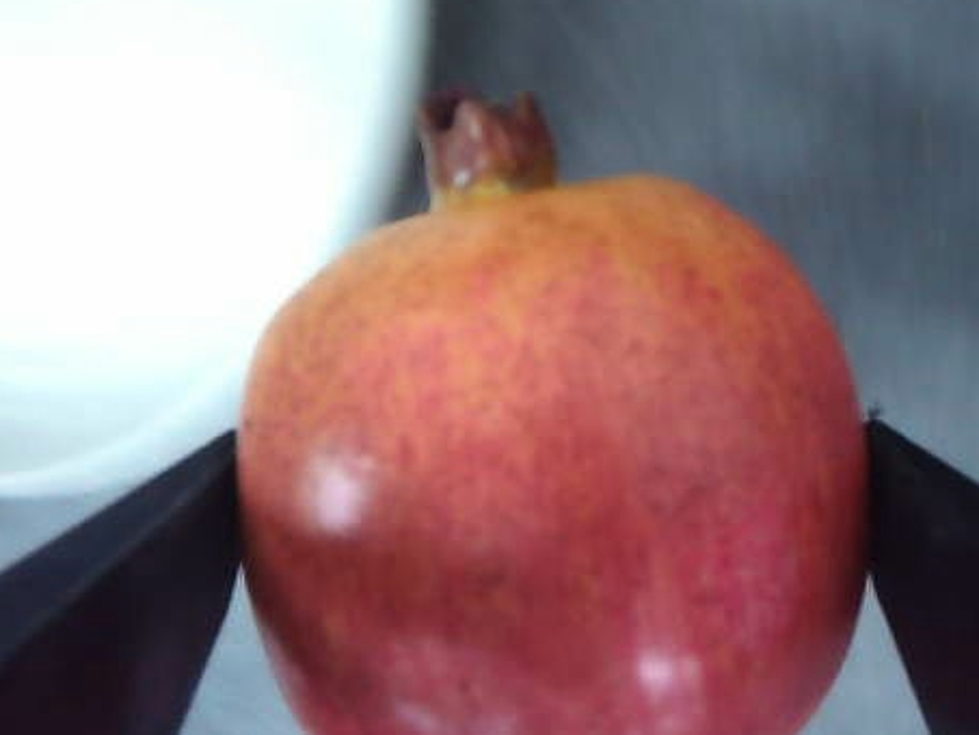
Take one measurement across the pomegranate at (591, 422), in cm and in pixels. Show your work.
Physical span ≈ 6.4 cm
Edge pixels: (243, 422), (863, 422)
Span in the image = 863 - 243 = 620 px
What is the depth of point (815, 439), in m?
0.094
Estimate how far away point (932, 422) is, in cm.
17.2
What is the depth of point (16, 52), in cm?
20.4
